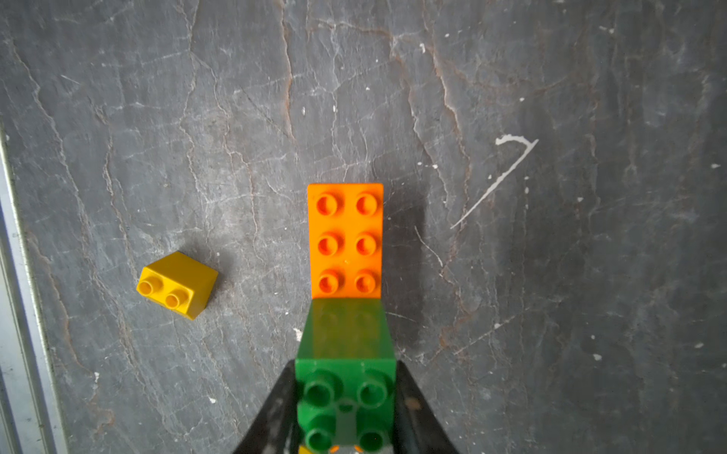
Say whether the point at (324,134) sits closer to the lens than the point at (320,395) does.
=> no
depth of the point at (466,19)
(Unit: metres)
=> 0.140 m
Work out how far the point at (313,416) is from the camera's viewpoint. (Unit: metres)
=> 0.079 m
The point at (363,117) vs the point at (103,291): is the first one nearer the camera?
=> yes
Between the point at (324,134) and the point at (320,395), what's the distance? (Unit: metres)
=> 0.126 m
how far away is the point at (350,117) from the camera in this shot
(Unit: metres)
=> 0.152 m
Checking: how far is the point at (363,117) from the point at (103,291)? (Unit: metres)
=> 0.210 m
